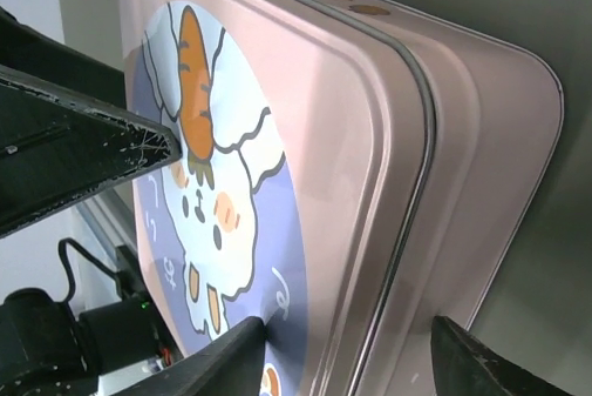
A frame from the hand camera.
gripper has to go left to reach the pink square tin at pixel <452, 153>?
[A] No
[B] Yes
A
